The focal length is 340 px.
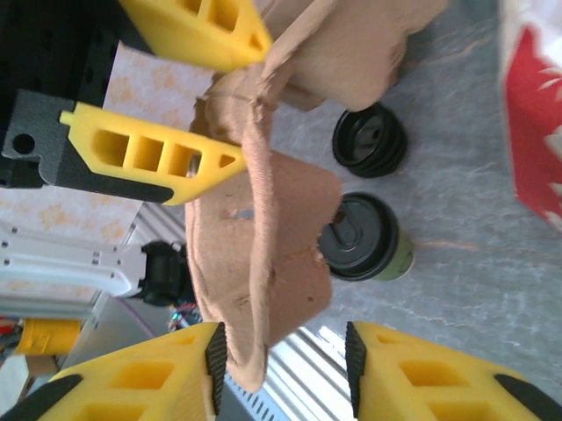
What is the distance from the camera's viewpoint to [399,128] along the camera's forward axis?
1.355 ft

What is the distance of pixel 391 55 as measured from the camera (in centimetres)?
12.5

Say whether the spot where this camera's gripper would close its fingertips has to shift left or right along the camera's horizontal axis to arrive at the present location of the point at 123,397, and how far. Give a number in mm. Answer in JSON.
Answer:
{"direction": "left", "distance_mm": 27}

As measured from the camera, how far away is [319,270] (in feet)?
0.460

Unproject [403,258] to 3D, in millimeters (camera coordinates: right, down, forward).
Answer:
(124, 53, 357)

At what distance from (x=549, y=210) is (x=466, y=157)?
0.436ft

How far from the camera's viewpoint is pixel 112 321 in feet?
2.414

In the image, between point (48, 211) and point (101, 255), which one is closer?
point (101, 255)

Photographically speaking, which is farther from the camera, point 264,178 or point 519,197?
point 519,197

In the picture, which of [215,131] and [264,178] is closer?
[264,178]

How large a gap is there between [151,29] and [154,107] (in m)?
0.664

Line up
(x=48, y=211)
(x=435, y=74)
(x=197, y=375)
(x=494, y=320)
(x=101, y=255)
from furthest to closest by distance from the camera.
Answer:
(x=48, y=211)
(x=435, y=74)
(x=101, y=255)
(x=494, y=320)
(x=197, y=375)

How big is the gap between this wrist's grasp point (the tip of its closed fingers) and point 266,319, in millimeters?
14

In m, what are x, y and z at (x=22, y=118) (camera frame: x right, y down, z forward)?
(-0.076, -0.026, 0.098)

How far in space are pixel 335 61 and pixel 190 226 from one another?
0.114m

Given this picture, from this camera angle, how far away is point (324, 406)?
41.0 centimetres

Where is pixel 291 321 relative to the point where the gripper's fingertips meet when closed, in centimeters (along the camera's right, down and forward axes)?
(0.2, 0.7, 3.4)

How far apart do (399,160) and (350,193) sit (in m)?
0.120

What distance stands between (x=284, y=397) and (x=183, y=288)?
21.2cm

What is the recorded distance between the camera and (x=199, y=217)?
0.574 ft

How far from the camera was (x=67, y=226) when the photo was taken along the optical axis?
2.322ft

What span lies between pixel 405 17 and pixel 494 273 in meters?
0.318

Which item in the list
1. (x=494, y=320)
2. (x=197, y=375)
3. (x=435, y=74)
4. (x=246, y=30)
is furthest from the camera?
(x=435, y=74)

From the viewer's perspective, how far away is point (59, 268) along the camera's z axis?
384 millimetres

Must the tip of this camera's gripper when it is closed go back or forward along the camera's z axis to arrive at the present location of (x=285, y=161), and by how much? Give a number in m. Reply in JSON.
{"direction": "forward", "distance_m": 0.025}

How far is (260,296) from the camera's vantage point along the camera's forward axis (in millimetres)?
102

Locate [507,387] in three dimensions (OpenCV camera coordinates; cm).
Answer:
(3.8, 3.1, 5.8)
